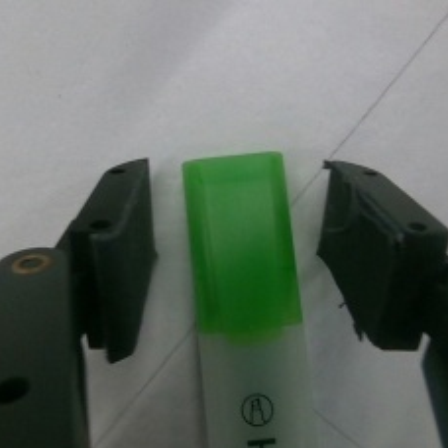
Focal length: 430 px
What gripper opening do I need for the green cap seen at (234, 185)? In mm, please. That'd be about 22mm.
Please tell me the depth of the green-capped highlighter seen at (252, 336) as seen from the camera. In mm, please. 93mm from the camera.
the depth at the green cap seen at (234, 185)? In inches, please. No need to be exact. The camera is 4in from the green cap seen at (234, 185).
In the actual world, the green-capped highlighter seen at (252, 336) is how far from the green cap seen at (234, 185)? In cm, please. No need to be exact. roughly 3cm
